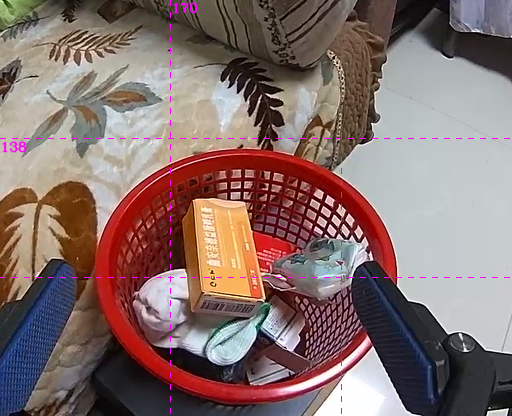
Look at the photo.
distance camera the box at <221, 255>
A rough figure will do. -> approximately 27 cm
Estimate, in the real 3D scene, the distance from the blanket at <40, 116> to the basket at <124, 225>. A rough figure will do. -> approximately 20 cm
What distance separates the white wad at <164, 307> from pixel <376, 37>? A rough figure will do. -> approximately 52 cm
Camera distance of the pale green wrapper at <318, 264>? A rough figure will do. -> approximately 27 cm
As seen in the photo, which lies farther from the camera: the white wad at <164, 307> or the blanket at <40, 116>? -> the blanket
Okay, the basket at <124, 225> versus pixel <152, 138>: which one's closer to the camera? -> the basket at <124, 225>
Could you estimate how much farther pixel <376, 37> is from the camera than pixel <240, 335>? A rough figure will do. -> approximately 27 cm
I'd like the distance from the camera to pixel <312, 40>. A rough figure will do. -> approximately 39 cm
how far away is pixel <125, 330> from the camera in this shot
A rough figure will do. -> approximately 20 cm
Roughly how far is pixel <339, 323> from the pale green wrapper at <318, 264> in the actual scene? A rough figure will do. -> approximately 6 cm
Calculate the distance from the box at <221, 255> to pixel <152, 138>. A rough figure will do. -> approximately 14 cm
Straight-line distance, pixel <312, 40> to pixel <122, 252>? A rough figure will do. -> approximately 31 cm
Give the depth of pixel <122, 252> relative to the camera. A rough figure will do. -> approximately 26 cm
